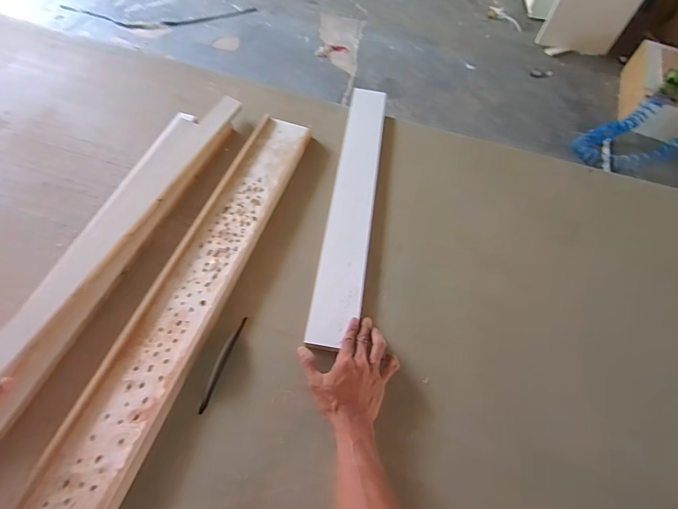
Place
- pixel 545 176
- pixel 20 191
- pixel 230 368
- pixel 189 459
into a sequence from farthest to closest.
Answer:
1. pixel 545 176
2. pixel 20 191
3. pixel 230 368
4. pixel 189 459

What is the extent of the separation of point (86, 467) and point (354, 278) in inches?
18.22

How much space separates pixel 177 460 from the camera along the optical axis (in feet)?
1.697

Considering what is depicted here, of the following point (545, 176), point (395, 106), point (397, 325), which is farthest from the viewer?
point (395, 106)

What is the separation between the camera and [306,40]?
2.433m

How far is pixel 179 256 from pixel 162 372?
20.1 cm

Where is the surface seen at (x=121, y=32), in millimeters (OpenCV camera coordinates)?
(-1277, -1302, 2230)

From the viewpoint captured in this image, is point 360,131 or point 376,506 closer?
point 376,506

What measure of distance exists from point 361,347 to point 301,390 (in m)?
0.111

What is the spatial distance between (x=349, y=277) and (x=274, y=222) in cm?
18.7

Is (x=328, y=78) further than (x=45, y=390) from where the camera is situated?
Yes

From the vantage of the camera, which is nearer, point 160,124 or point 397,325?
point 397,325

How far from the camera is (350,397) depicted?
54.0cm

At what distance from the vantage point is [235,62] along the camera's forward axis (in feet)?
7.323

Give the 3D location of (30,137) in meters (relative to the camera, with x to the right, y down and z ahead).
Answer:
(-0.657, -0.250, 0.809)

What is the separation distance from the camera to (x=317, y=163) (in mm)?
830

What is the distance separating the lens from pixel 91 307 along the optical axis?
60.5cm

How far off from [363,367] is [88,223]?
1.846 feet

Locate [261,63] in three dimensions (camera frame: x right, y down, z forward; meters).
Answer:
(-0.459, -1.127, 2.238)

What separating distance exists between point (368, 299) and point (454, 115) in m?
1.734

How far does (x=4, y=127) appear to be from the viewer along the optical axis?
2.676 feet

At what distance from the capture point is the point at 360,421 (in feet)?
1.736

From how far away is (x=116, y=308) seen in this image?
2.036ft
